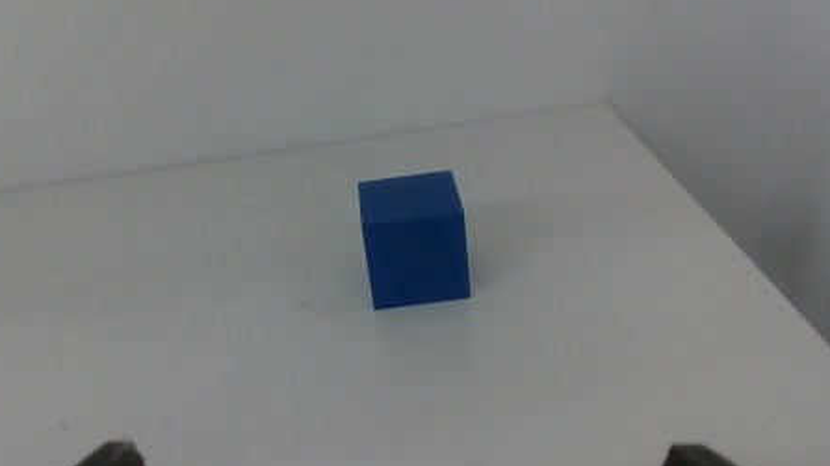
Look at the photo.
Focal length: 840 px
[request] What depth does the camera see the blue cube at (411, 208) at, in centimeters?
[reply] It's roughly 41.8 centimeters from the lens.
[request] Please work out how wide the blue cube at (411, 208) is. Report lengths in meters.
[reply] It measures about 0.050 meters.
